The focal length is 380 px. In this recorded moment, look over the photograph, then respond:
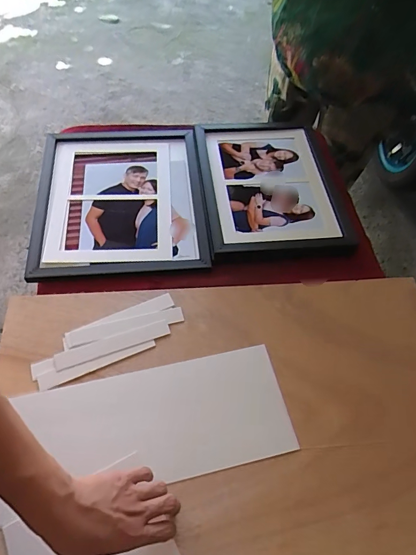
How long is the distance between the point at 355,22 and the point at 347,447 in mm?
761

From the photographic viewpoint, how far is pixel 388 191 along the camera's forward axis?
1.718m

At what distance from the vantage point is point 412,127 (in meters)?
1.560

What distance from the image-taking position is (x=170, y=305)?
62.4 cm

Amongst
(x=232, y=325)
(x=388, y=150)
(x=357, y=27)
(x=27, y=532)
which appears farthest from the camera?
(x=388, y=150)

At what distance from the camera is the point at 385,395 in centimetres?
57.0

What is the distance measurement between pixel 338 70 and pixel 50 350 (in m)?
0.824

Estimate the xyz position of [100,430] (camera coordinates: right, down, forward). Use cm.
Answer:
(-14.7, 20.9, 52.6)

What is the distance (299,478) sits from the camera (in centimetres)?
51.1

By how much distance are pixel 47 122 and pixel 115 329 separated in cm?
166.2

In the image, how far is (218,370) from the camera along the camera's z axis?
1.877 ft

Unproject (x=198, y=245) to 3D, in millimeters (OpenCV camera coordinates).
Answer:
(-16, -57, 677)

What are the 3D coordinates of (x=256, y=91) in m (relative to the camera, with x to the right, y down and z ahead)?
(0.280, -1.082, 2.233)

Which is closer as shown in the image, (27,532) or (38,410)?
(27,532)

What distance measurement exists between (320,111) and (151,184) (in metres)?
0.517

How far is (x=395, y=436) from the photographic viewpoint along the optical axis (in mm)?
541

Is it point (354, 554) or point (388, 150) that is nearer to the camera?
point (354, 554)

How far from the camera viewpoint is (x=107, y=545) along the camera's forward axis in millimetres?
393

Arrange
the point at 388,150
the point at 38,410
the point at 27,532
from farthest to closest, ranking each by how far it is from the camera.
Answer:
the point at 388,150, the point at 38,410, the point at 27,532

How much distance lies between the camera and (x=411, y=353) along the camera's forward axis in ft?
1.976

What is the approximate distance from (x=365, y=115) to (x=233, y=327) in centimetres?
68.2

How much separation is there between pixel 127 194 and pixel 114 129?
0.635ft

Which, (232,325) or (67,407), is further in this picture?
(232,325)
